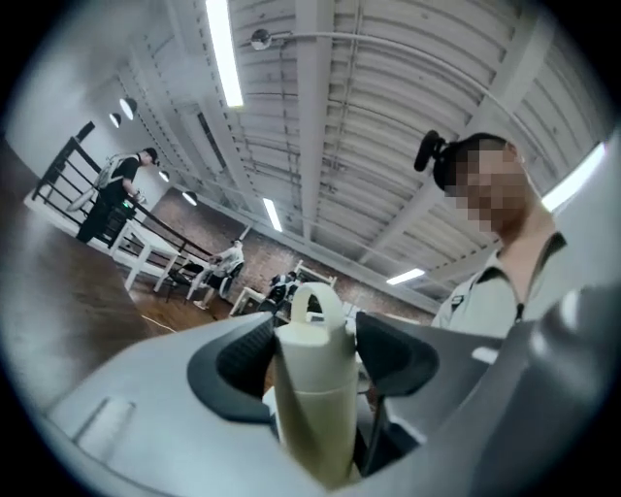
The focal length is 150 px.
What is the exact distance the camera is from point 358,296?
3.851 metres

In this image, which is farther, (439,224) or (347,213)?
(347,213)

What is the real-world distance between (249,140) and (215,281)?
8.952ft

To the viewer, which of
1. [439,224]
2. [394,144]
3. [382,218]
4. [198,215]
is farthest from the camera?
[198,215]

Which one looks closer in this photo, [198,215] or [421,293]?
[421,293]

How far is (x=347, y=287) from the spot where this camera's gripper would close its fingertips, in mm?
4117

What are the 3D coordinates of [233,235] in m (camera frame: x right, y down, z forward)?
(-2.463, -0.239, 4.253)

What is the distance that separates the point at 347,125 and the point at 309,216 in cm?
181.2

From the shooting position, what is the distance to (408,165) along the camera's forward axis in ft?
4.750

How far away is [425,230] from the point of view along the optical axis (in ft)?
6.977

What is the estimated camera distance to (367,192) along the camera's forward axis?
2.121m

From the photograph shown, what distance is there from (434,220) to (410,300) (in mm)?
2980

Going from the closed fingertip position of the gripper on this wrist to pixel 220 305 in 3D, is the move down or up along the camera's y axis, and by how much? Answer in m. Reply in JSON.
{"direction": "down", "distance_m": 1.487}

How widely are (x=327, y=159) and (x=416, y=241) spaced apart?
7.142 ft

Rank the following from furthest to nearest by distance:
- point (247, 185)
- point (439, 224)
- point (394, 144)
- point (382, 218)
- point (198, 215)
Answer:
point (198, 215), point (247, 185), point (382, 218), point (439, 224), point (394, 144)

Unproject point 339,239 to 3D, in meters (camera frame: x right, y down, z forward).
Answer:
(0.698, -0.097, 3.696)

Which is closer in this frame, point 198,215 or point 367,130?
point 367,130

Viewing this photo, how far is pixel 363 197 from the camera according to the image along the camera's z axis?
224.2cm

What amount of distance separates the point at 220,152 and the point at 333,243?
341.5 cm

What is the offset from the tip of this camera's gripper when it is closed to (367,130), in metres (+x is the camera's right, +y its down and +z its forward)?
(0.610, -1.312, 1.227)

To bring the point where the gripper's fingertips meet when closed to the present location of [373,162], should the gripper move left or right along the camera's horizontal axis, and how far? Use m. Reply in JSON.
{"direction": "right", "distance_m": 0.775}

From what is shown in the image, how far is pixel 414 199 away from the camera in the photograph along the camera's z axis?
1.677 metres

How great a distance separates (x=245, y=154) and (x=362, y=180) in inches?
89.68

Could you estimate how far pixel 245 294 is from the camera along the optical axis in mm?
3447

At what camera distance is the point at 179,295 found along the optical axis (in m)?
2.104

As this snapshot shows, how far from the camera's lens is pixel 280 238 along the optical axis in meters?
4.309

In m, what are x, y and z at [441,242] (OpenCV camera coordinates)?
(2.336, -0.014, 2.115)
